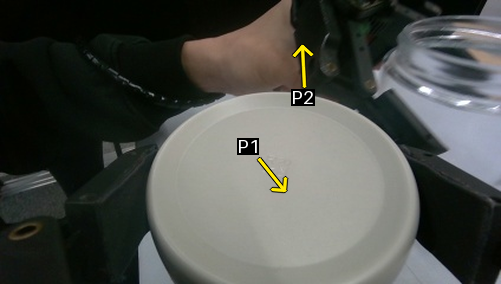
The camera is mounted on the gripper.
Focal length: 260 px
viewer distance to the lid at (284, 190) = 2.9 in
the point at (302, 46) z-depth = 5.7 in
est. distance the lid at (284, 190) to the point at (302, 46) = 4.0 in
